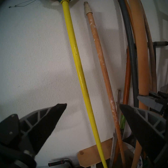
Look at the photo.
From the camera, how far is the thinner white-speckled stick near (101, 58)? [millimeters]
Approximately 345 millimeters.
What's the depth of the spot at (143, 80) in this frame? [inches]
Approximately 8.6 inches.
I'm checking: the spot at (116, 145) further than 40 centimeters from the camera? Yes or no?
Yes.
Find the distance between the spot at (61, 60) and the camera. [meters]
Approximately 0.381 meters.
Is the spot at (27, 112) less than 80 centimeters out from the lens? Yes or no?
Yes.
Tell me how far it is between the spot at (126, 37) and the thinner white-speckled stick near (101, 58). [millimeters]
Approximately 244 millimeters.
